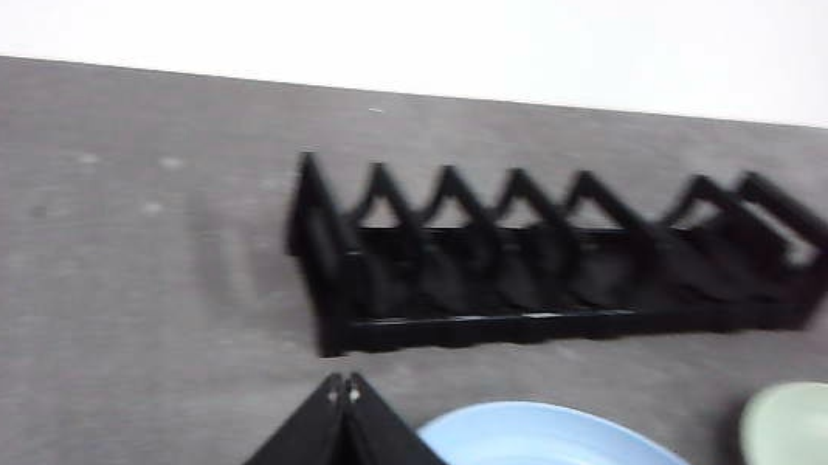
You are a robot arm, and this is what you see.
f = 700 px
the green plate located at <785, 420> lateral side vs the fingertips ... right
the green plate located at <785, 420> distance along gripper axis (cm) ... 26
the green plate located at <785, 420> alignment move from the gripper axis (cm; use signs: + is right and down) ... 27, 18
